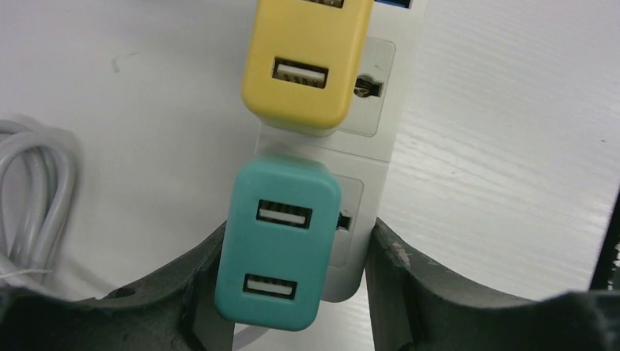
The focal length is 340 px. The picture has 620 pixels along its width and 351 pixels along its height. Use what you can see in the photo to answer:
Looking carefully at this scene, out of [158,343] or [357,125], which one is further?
[357,125]

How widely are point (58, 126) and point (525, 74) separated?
28.1 centimetres

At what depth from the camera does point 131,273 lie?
19.6 centimetres

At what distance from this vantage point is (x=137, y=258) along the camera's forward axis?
196 mm

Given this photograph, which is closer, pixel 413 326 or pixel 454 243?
pixel 413 326

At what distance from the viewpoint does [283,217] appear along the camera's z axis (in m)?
0.08

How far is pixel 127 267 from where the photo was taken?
0.20 metres

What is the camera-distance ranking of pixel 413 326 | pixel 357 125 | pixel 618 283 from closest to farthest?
pixel 413 326 < pixel 357 125 < pixel 618 283

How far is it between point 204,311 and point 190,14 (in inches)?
7.26

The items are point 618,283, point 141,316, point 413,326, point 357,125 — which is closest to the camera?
point 141,316

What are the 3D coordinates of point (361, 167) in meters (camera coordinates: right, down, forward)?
(0.017, -0.003, 0.112)

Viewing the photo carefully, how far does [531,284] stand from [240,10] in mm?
236

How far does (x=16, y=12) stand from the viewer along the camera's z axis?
0.681 feet

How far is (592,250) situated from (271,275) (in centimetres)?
21.1

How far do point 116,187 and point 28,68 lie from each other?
91 millimetres

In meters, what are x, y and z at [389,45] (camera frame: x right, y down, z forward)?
(0.027, -0.043, 0.115)

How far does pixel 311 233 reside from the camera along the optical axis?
8.0cm

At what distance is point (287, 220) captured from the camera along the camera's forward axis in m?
0.08

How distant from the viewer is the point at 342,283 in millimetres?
118

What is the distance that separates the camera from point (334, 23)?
0.244 feet

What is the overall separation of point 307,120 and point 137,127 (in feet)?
0.53

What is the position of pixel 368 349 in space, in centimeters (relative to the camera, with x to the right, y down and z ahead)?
(3.4, 9.9, 19.2)

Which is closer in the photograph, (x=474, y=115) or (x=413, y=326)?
(x=413, y=326)
